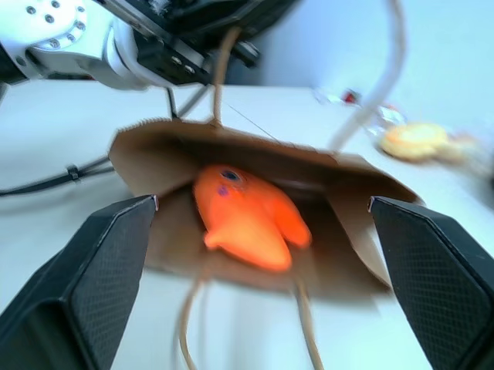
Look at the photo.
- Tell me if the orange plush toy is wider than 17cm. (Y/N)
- N
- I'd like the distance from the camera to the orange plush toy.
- ~24.0cm
